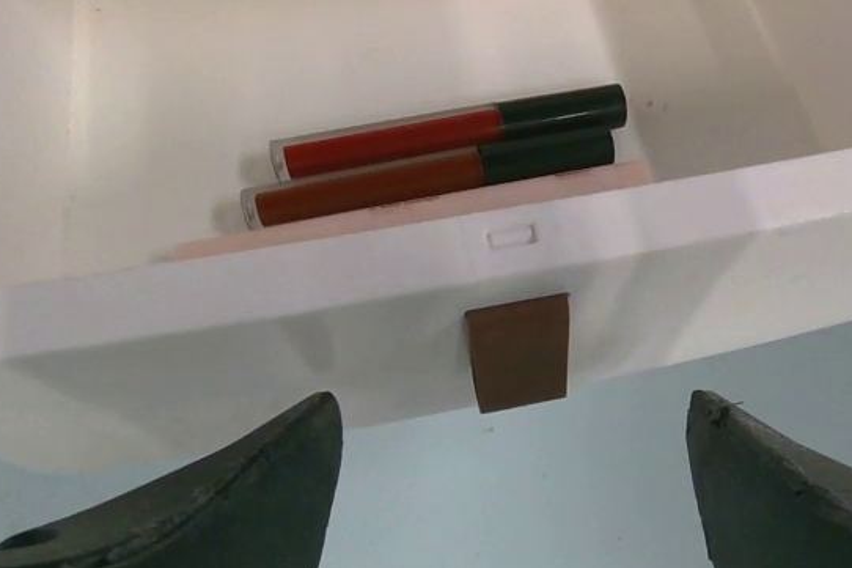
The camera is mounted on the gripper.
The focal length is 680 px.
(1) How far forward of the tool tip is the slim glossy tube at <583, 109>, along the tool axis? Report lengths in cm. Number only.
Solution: 9.6
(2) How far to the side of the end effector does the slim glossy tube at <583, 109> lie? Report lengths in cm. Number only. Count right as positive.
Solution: +2.1
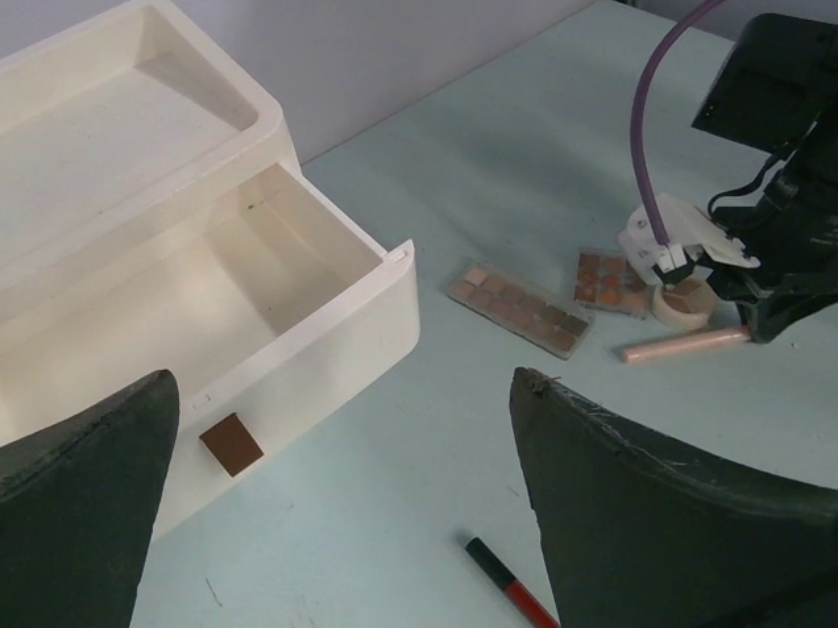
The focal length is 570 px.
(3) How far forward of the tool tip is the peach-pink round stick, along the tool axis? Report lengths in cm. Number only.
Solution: 19.9
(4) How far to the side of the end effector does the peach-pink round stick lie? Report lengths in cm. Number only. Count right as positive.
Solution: +29.7
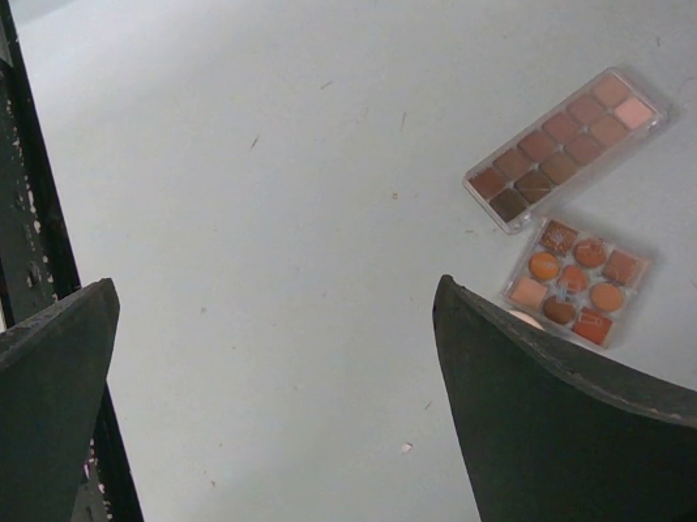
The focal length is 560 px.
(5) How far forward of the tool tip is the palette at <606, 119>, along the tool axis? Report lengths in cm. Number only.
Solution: 21.8
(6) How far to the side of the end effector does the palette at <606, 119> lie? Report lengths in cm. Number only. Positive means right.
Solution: +22.6
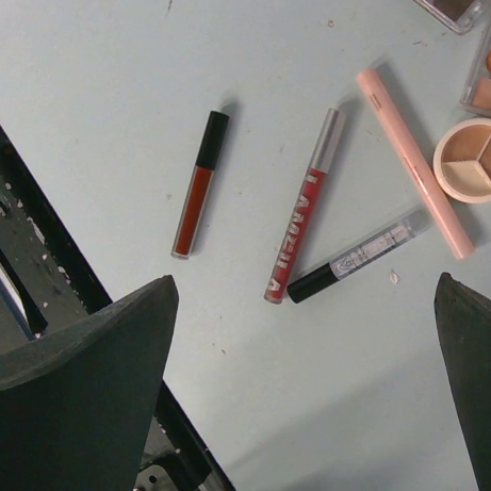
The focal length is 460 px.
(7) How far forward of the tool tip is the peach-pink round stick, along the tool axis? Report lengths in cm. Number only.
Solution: 12.7
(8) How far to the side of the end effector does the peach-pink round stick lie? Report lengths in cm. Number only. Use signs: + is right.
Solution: +6.7
